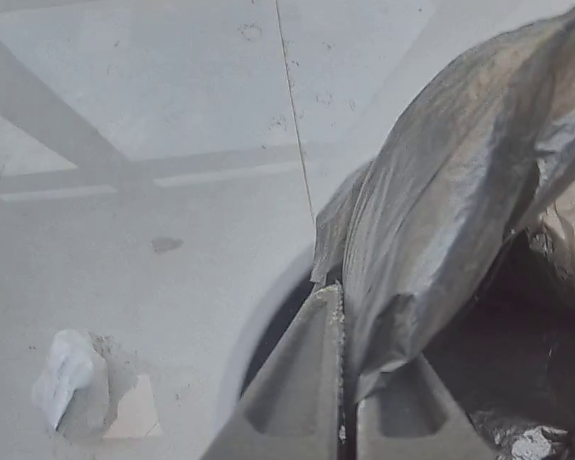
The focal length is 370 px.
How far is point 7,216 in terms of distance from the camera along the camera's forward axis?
0.398 meters

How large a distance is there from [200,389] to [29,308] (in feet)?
0.684

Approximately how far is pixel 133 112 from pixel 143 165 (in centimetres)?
6.8

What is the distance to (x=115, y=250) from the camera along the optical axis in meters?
0.413

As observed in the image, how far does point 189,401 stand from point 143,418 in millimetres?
56

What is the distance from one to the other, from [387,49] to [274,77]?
0.171m

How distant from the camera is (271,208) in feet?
1.429

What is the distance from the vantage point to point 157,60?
1.400 feet

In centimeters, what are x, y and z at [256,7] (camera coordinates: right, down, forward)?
(-4.9, -29.7, 44.5)

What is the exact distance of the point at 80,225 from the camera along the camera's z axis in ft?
1.342

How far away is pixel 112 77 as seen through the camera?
41.9 centimetres

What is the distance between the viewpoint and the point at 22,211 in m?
0.401

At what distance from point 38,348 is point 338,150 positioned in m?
0.422

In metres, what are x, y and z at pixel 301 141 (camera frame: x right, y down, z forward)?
(0.016, -0.105, 0.443)

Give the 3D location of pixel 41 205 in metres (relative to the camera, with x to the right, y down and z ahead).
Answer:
(-0.286, -0.012, 0.404)

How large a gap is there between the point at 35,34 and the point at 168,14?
190 mm

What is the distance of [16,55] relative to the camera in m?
0.404

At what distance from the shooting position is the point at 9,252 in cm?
39.7
